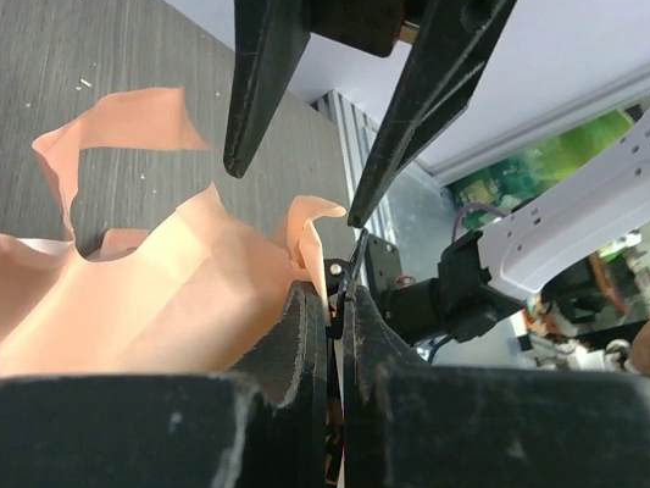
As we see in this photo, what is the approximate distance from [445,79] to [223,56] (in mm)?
373

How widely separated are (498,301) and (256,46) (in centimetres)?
35.8

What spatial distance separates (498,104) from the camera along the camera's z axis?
0.71 metres

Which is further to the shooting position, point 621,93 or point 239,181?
point 621,93

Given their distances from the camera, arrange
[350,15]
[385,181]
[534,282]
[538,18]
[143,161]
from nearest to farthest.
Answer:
[385,181], [350,15], [143,161], [534,282], [538,18]

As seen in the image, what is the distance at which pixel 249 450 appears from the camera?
1.39 inches

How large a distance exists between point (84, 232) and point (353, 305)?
0.23 meters

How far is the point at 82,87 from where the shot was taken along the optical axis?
326 millimetres

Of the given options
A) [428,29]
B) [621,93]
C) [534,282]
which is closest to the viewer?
[428,29]

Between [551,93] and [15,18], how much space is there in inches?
26.47

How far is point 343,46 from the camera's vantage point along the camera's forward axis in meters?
0.57

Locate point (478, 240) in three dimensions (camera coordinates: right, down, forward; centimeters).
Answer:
(15.1, -0.3, 46.6)

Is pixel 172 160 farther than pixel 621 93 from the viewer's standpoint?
No

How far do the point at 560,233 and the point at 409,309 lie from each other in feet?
0.59

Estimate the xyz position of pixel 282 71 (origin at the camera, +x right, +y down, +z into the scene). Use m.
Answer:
(-0.017, -0.068, 0.187)

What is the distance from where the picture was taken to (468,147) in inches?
31.65

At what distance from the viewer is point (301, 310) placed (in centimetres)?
11.2

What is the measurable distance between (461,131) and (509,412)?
30.77 inches

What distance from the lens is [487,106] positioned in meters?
0.71

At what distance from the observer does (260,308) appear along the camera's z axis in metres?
0.15

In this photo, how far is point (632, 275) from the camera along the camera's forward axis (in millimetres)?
3214

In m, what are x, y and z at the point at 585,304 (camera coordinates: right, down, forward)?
(1.730, 0.401, 3.106)

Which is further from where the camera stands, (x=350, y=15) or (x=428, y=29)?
(x=350, y=15)
